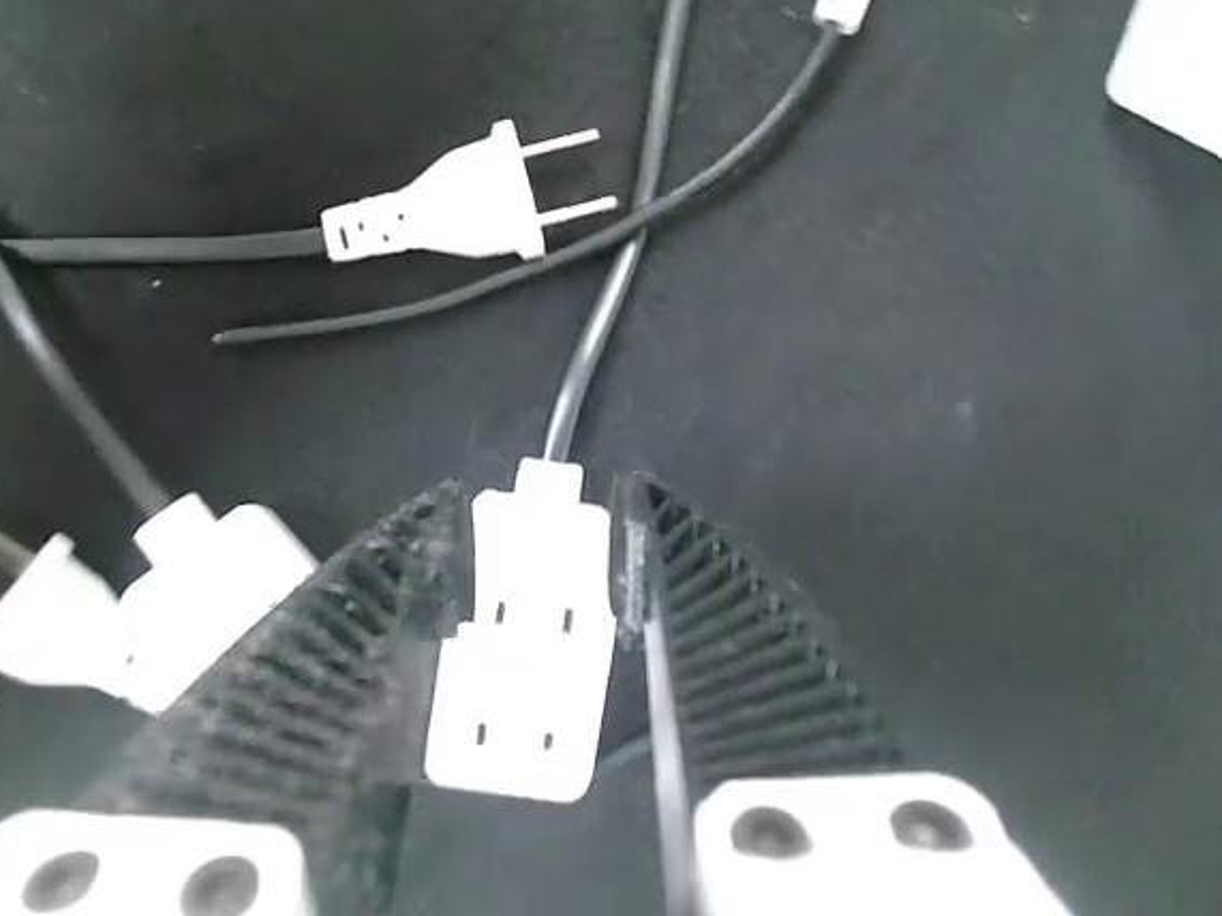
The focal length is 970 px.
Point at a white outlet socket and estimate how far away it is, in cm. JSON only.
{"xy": [518, 647], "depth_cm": 16.9}
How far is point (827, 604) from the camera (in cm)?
19.5
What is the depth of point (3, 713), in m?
0.179
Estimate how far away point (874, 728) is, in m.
0.089
